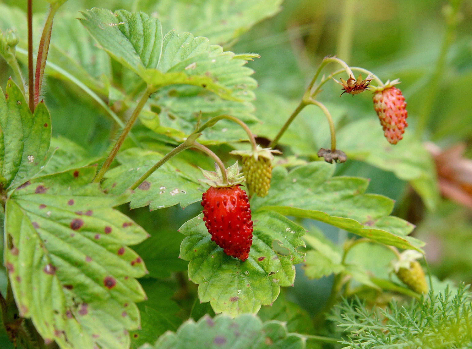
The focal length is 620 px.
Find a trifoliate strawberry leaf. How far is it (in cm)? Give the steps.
Pixel: (168, 53)
Opposite edges: (80, 19), (253, 87)
Span in the image = sqrt((253 - 80)^2 + (87 - 19)^2) = 186 px
True span ≈ 3.8 cm
Depth = focal length * true span / span in the image = 620 * 3.8 / 186 = 12.7 cm
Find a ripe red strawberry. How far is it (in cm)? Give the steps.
Pixel: (228, 212)
Opposite edges: (216, 166), (243, 261)
Span in the image = sqrt((243 - 216)^2 + (261 - 166)^2) = 99 px
True span ≈ 2.0 cm
Depth = focal length * true span / span in the image = 620 * 2.0 / 99 = 12.5 cm
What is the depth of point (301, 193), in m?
0.147
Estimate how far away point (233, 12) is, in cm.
19.0
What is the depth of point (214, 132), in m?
0.157
